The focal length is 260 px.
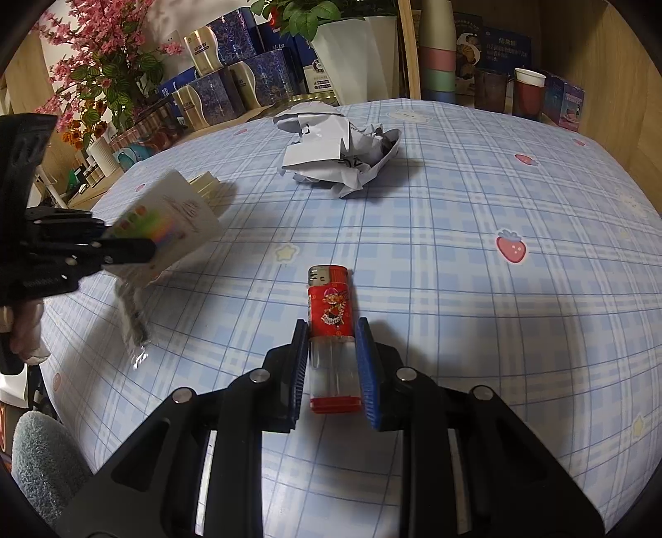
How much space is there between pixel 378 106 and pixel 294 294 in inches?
13.86

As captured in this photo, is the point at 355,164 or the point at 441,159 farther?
the point at 441,159

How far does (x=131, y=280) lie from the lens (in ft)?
0.524

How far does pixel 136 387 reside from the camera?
12.6 centimetres

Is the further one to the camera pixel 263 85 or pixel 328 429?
pixel 263 85

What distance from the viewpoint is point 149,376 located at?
13.0 cm

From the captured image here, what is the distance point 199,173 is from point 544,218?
1.353 ft

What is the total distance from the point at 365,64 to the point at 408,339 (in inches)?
17.14

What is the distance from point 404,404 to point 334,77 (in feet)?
1.620

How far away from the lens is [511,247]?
144 mm

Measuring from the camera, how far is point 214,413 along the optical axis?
0.066m

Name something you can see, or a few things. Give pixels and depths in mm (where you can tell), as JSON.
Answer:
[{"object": "clear wrapper", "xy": [131, 323]}, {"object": "red lighter", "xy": [331, 314], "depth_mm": 128}]

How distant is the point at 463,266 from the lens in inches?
5.65

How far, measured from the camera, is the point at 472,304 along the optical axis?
5.00 inches

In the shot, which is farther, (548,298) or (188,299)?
(188,299)

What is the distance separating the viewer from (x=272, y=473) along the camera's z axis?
8.9cm

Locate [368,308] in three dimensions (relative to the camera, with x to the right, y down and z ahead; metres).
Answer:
(0.020, 0.024, 0.139)

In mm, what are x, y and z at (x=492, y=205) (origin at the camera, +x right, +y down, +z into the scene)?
(129, -48, 172)
